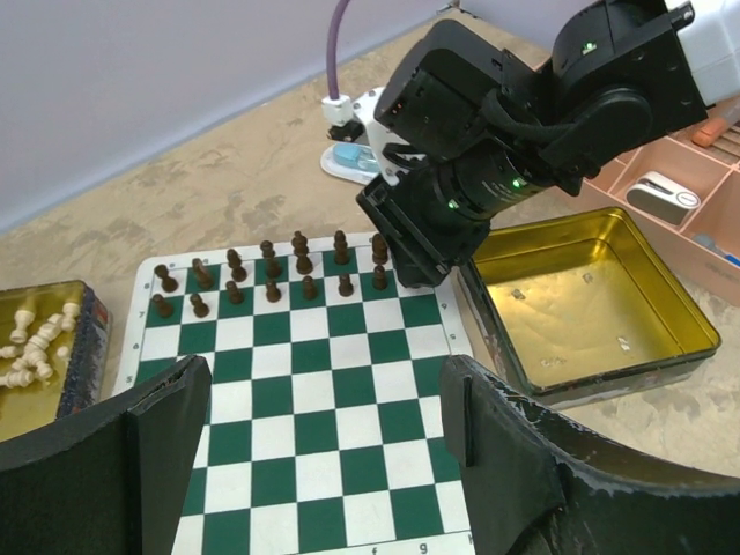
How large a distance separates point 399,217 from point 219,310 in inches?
8.86

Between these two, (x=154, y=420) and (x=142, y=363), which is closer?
(x=154, y=420)

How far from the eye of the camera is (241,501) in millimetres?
391

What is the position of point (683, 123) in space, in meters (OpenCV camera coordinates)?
(0.161, -0.079, 0.259)

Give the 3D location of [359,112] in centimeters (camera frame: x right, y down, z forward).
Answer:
(-0.9, -12.5, 37.8)

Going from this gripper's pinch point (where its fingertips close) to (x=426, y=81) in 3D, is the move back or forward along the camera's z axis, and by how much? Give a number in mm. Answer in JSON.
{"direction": "forward", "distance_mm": 136}

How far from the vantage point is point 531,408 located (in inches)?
3.97

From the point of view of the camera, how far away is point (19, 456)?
0.071 metres

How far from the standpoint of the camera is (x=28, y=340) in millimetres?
479

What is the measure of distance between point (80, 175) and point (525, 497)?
0.710 m

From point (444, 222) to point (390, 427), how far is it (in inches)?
7.11

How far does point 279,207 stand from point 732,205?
476 millimetres

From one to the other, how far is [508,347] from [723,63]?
0.242 meters

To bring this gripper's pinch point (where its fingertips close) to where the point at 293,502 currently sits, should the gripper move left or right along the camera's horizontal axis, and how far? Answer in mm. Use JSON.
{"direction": "left", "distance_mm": 49}

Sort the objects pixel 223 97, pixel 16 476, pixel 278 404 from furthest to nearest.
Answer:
pixel 223 97 → pixel 278 404 → pixel 16 476

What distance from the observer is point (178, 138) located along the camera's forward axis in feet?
2.306

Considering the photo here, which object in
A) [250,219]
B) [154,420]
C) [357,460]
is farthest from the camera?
[250,219]

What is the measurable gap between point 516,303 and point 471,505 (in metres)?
0.397

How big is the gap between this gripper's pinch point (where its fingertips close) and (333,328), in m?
0.341

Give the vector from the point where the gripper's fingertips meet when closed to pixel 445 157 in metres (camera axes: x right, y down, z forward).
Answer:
(0.059, -0.102, 0.169)

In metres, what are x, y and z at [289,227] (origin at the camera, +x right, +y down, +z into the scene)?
(-0.094, -0.058, 0.573)

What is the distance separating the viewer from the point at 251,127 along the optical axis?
695mm

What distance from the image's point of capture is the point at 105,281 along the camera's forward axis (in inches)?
20.98

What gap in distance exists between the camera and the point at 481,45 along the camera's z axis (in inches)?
11.40

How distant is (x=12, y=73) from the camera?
529 millimetres

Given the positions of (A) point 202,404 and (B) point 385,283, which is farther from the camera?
(B) point 385,283

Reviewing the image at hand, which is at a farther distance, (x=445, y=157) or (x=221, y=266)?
(x=221, y=266)
